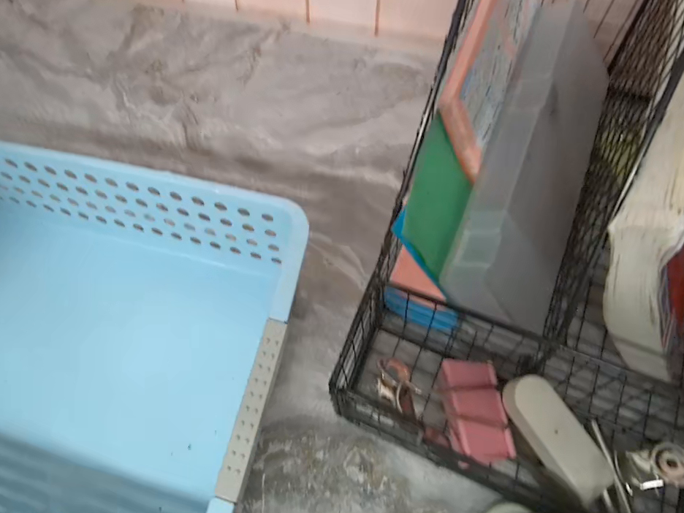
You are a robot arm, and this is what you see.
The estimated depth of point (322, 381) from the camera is 0.32 metres.
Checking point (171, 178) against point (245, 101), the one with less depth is point (171, 178).
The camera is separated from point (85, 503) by 0.28 metres.
